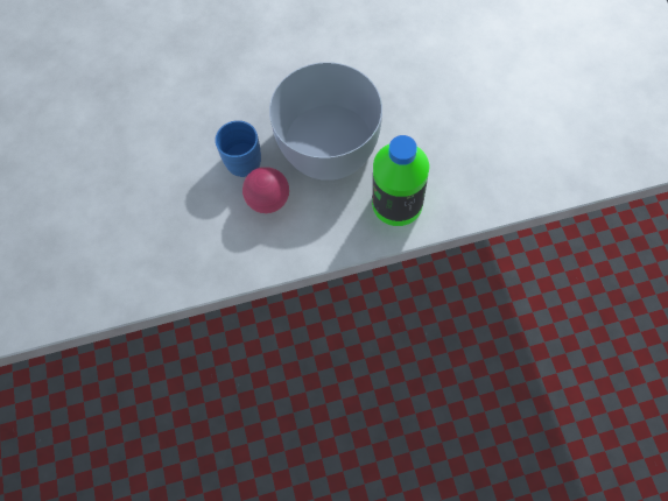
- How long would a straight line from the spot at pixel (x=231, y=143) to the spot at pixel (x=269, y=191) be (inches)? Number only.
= 4.4
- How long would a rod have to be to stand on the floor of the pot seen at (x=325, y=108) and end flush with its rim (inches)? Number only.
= 3.0
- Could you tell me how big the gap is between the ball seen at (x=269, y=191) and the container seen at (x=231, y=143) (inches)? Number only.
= 0.5
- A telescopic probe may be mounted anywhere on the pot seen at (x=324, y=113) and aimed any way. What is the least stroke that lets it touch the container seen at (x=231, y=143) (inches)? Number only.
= 0.8
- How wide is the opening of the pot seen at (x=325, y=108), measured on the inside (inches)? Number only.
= 5.2
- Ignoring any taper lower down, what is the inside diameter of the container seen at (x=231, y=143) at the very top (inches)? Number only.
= 1.9
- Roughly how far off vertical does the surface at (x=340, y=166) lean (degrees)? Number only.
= 4
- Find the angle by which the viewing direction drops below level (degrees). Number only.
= 68
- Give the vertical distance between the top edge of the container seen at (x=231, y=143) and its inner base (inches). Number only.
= 1.9
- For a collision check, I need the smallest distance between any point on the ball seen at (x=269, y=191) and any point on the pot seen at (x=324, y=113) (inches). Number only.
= 0.7
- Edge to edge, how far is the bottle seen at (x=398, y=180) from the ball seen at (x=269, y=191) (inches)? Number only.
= 4.0
